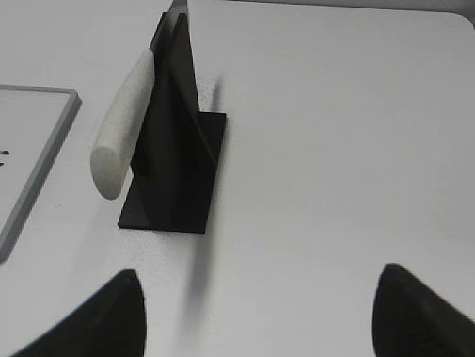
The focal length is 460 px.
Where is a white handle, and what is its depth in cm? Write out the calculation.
Position in the image: (120, 126)
Edges: (105, 116), (140, 128)
Size in pixels = √((140 − 105)² + (128 − 116)²) = 37 px
True size ≈ 2.3 cm
Distance = focal length × true size / size in pixels = 460 × 2.3 / 37 = 28.6 cm
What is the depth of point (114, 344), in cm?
9.7
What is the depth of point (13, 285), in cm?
38.0
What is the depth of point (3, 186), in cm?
43.5
